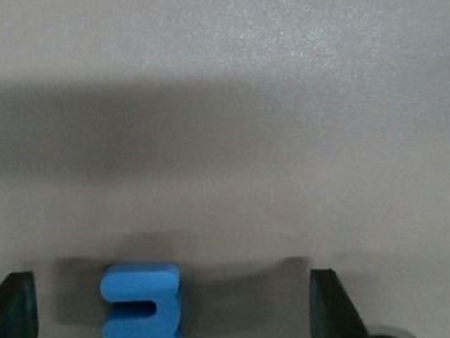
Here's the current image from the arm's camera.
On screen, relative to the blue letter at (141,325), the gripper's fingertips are higher.
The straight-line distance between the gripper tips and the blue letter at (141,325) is 18 millimeters.
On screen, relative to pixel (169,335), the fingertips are higher.
